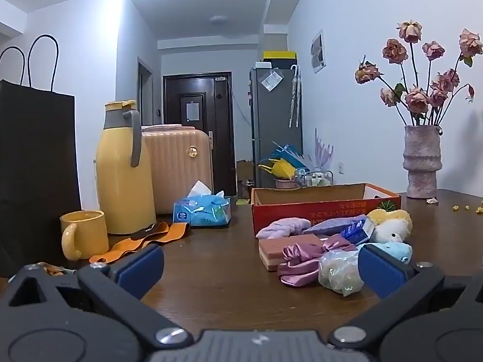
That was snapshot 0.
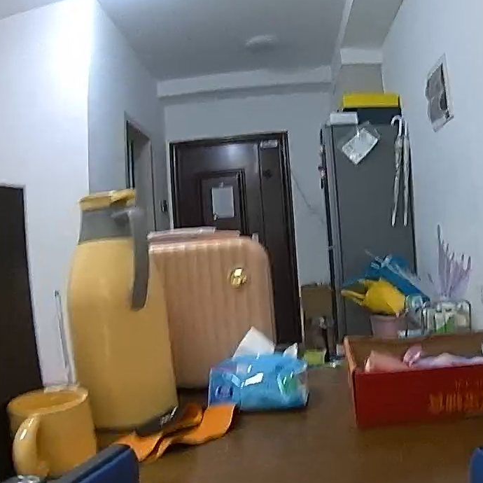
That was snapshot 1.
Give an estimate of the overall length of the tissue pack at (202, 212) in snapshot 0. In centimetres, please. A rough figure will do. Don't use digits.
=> Fourteen centimetres
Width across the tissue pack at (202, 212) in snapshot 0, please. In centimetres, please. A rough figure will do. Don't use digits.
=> Eight centimetres
